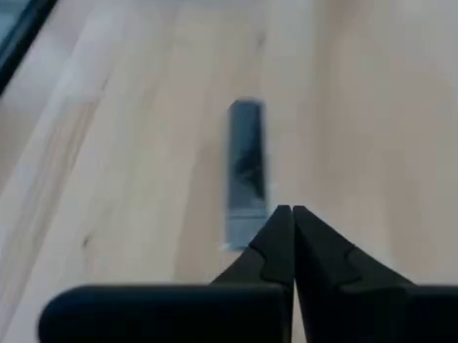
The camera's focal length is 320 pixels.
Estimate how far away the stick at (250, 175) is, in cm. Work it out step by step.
Actual size ≈ 2.7 cm
Opposite edges: (227, 175), (264, 176)
Size in pixels = sqrt((264 - 227)^2 + (176 - 175)^2) = 37 px
Depth = focal length * actual size / size in pixels = 320 * 2.7 / 37 = 23.4 cm
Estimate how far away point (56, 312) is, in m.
0.034
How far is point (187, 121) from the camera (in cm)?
25.6
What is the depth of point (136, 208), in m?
0.221
